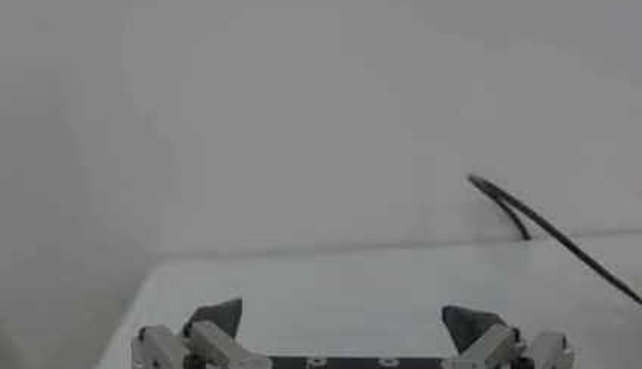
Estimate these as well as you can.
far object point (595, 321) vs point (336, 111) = point (336, 111)
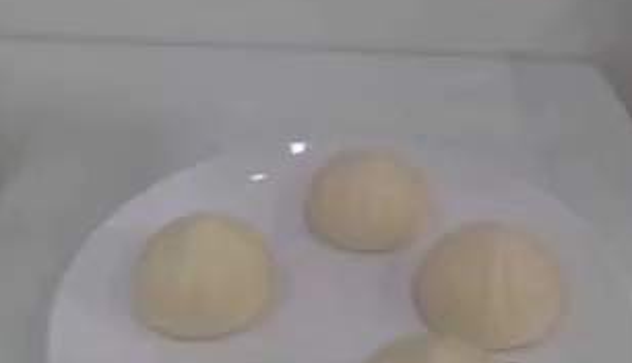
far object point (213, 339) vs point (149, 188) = point (149, 188)
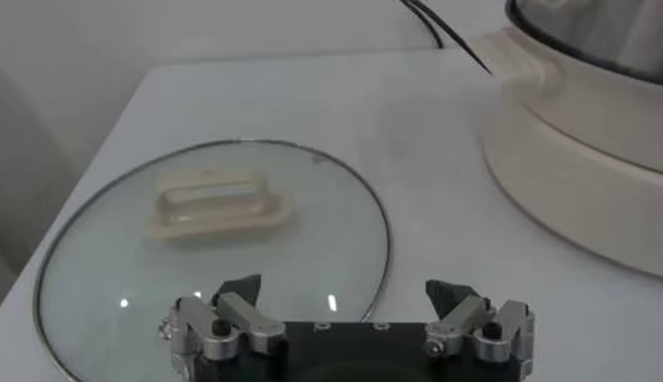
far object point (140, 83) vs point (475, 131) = point (140, 83)
